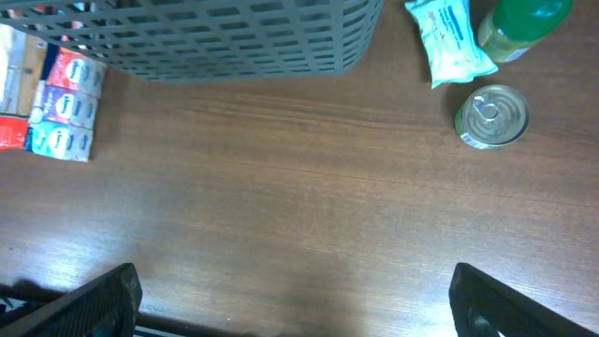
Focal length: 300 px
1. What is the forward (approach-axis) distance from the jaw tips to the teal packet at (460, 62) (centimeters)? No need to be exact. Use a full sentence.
Along where the gripper points, the separation between its tips and the teal packet at (460, 62) is 34 cm.
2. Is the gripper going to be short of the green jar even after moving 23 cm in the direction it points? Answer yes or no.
yes
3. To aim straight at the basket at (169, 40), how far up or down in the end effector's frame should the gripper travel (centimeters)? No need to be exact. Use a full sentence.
In the eye-in-hand camera, the up/down gap between the gripper's aim and the basket is 6 cm up.
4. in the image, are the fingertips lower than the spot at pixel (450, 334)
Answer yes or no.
No.
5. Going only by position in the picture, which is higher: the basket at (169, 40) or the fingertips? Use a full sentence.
In the picture, the basket at (169, 40) appears higher than the fingertips.
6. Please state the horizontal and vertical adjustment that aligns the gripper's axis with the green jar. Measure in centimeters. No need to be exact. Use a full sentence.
For a straight-on approach to the green jar, shift the end effector 24 cm to the right and 8 cm up.
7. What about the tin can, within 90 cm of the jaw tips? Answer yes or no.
yes
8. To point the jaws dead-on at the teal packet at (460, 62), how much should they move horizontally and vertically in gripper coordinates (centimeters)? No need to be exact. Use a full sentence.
Aligning the claw with the teal packet at (460, 62) in the gripper's frame takes 21 cm to the right and 3 cm up.
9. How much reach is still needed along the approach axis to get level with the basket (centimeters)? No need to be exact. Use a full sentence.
Along the gripper's pointing direction, the basket lies ahead of the fingertips by 26 cm.
